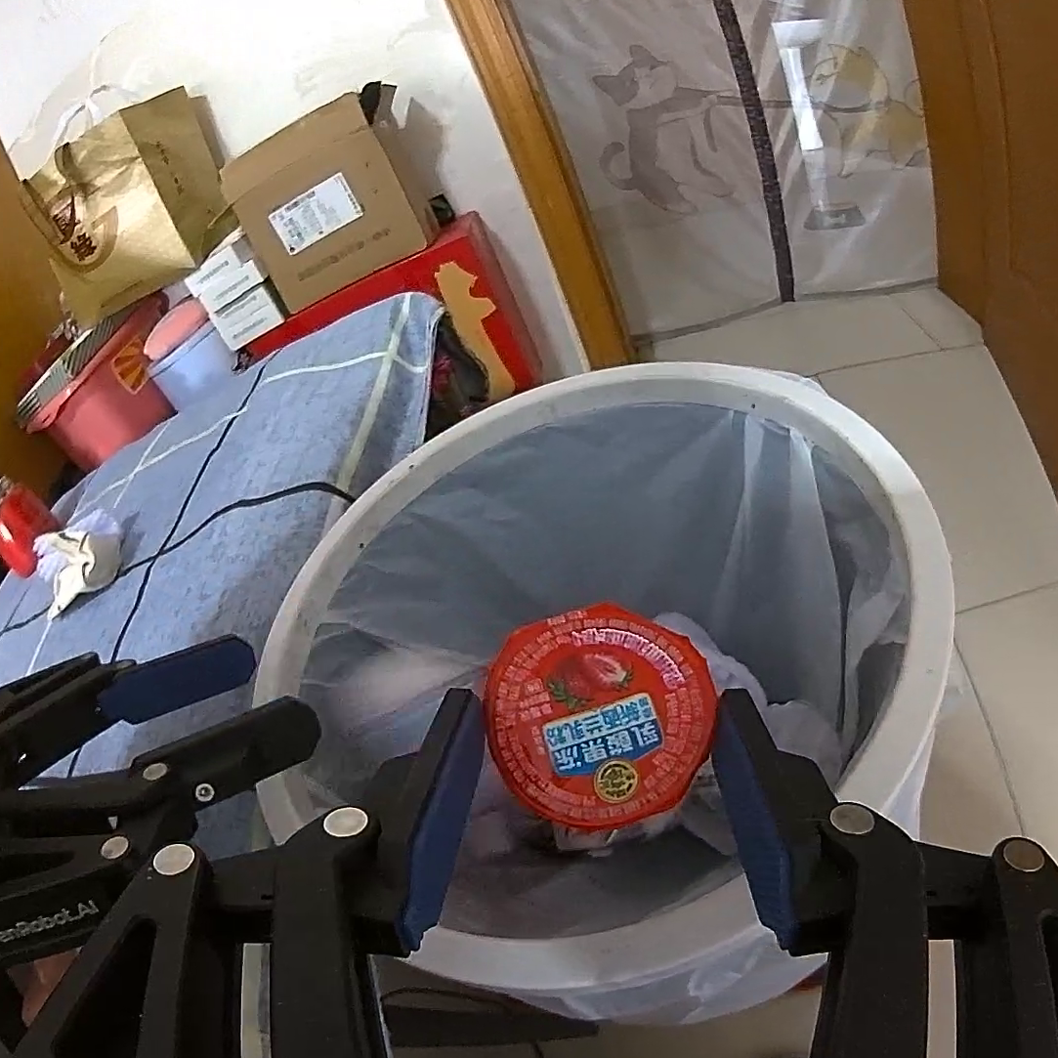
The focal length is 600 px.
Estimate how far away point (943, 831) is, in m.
0.515
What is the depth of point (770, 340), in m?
1.210
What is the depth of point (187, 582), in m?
0.268
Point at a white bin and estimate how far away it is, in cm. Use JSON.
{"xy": [697, 959], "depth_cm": 10.3}
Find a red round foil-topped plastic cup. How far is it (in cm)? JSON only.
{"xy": [599, 699], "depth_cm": 11.7}
